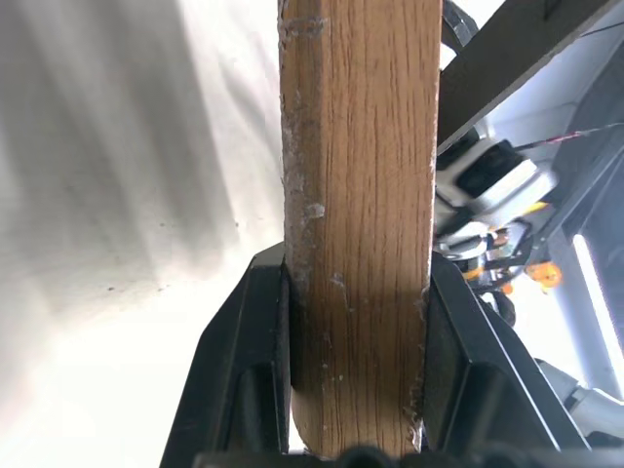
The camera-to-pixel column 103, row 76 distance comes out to 15.3 centimetres.
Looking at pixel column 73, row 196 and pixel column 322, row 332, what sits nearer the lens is pixel column 322, row 332.
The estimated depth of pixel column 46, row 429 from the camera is 10.8 centimetres.
